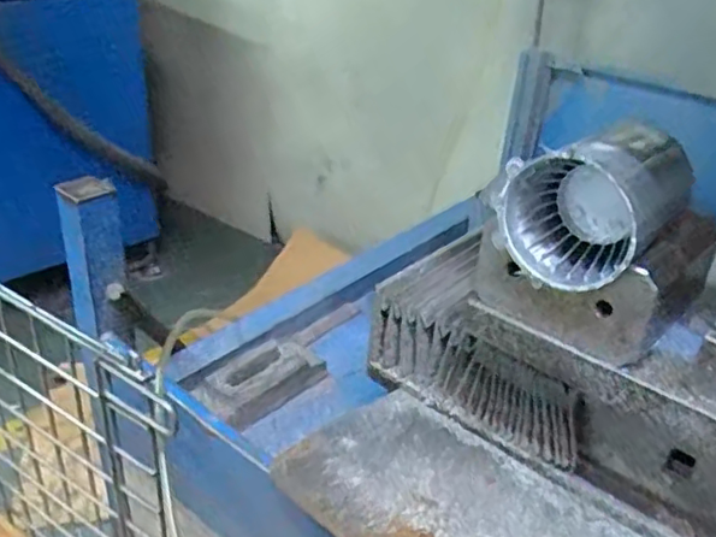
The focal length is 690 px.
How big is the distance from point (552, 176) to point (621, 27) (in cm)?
112.8

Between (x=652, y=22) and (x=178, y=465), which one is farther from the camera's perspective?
(x=652, y=22)

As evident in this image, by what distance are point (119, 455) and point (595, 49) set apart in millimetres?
1284

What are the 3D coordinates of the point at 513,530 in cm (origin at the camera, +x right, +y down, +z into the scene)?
(11.6, 19.5, 51.4)

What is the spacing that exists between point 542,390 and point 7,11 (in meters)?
2.057

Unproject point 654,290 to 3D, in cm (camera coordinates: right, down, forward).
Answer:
(18.7, 1.4, 43.6)

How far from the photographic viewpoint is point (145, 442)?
2.068 feet

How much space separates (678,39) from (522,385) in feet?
3.956

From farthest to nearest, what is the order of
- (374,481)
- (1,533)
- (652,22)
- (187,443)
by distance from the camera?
(652,22), (1,533), (187,443), (374,481)

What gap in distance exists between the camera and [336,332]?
3.154 ft

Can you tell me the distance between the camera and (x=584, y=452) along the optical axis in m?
0.582

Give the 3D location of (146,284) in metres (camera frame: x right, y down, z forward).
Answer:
(-0.711, 0.055, 2.305)

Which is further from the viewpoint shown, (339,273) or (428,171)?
(428,171)

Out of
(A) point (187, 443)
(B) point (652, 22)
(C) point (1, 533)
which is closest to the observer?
(A) point (187, 443)

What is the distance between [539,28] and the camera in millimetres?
1468

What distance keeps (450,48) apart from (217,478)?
1611mm

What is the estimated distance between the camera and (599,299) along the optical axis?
1.512ft

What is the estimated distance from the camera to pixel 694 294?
519mm

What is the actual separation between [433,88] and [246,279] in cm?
89.8

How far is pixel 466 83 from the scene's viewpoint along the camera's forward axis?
78.48 inches

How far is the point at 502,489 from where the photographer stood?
0.556m

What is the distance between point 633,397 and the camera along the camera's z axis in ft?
1.533

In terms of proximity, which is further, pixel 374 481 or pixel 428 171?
pixel 428 171
